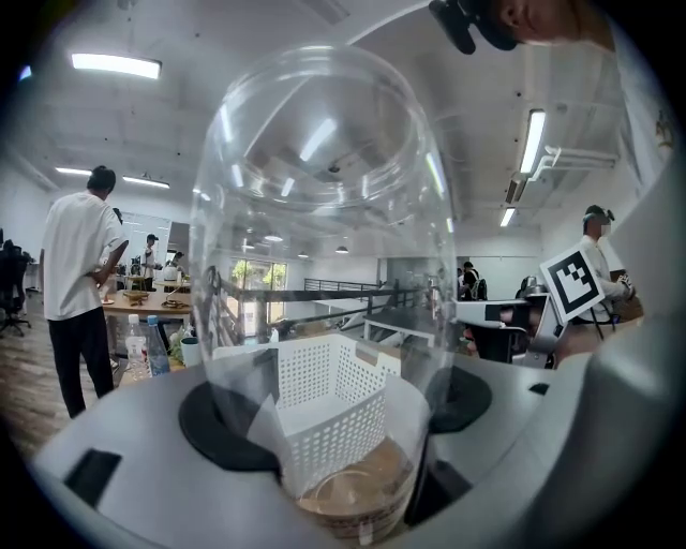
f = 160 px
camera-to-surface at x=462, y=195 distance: 3.4 meters
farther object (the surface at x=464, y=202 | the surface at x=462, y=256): the surface at x=462, y=256
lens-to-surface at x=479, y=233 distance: 4.2 meters
